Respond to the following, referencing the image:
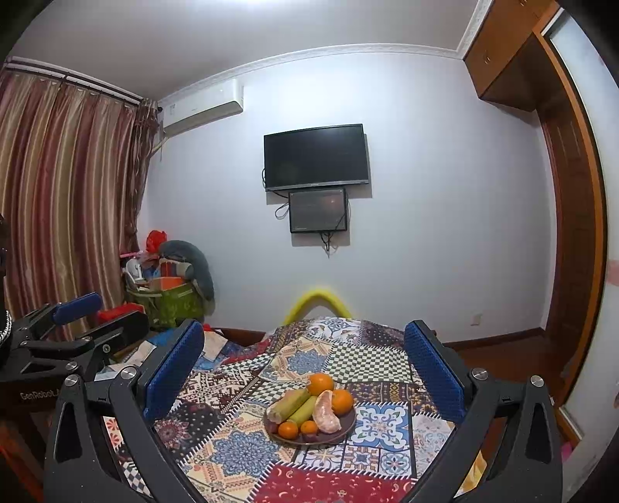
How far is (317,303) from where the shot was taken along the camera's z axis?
1704 millimetres

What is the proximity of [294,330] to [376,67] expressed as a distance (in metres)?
1.949

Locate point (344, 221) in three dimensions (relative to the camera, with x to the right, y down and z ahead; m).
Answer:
(0.275, -0.231, 1.545)

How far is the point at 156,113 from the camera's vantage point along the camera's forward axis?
5.968ft

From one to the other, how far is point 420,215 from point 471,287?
67.5 cm

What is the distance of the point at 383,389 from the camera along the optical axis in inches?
21.00

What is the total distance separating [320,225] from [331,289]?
0.460m

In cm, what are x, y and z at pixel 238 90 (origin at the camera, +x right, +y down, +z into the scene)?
(-52.7, -137.5, 158.9)

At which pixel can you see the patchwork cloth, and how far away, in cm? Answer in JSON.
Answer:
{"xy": [247, 453], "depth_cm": 32.2}

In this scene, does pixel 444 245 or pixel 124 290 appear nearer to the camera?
pixel 444 245

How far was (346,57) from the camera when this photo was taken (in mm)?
1424

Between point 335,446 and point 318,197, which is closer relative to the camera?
point 335,446

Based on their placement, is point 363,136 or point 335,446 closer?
point 335,446

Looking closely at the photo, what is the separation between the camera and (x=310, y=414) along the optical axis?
41.9cm

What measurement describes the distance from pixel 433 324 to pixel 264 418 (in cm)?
156.7

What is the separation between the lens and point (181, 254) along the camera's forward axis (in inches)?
68.94

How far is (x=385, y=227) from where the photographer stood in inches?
61.16

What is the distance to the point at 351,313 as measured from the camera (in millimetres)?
1683
